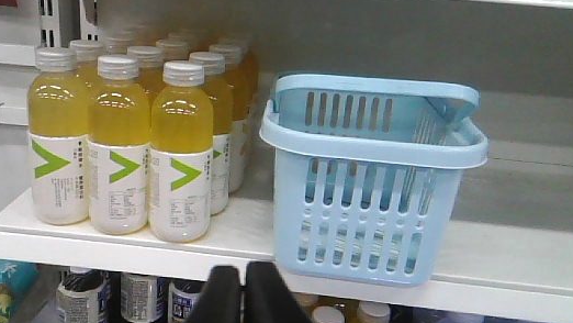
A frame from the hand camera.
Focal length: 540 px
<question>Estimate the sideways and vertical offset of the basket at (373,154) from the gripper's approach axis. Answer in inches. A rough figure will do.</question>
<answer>Aligning the claw with the basket at (373,154) in the gripper's own frame takes 5 inches to the right and 3 inches down.</answer>
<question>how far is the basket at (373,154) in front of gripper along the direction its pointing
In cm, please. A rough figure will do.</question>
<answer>The fingertips would draw level with the basket at (373,154) after a forward move of 32 centimeters.</answer>
